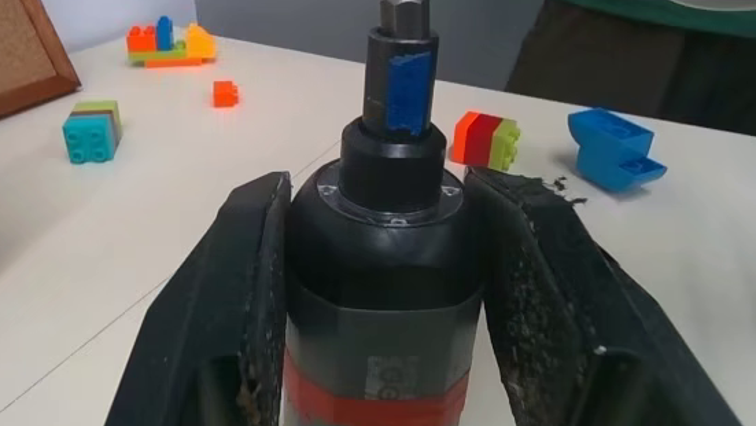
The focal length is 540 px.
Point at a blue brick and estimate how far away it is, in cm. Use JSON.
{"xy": [91, 139], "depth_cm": 40.4}
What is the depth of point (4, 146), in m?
0.435
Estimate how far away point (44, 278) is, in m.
0.293
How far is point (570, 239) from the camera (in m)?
0.069
